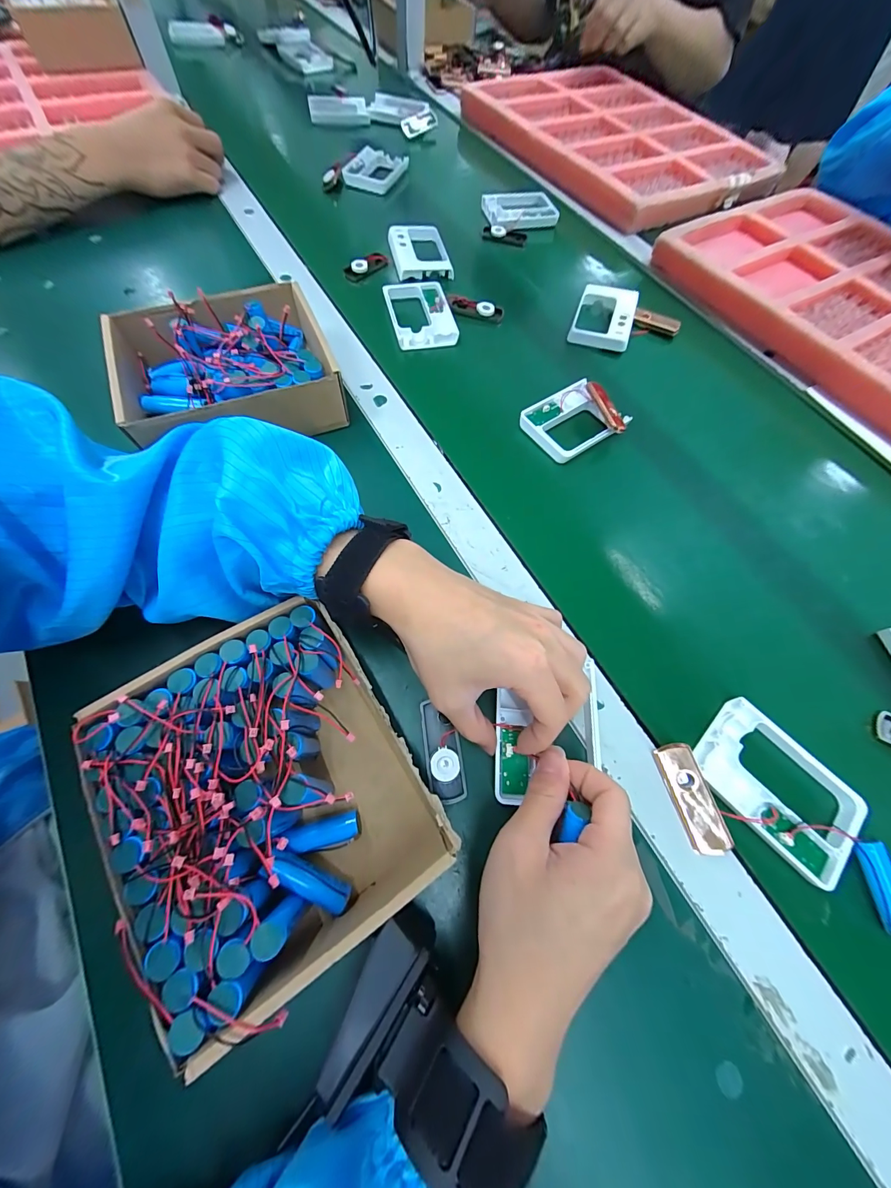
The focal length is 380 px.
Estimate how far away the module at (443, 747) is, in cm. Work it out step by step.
Edge pixels: (427, 700), (444, 806)
Physical span ≈ 6.9 cm
Apparent span = sqrt((444 - 427)^2 + (806 - 700)^2) = 107 px
Distance from the camera = focal length * physical span / apparent span = 380 * 6.9 / 107 = 24.5 cm
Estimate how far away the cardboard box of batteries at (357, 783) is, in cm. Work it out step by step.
Edge pixels: (94, 700), (270, 1023)
Physical span ≈ 20.2 cm
Apparent span = sqrt((270 - 94)^2 + (1023 - 700)^2) = 368 px
Distance from the camera = focal length * physical span / apparent span = 380 * 20.2 / 368 = 20.9 cm
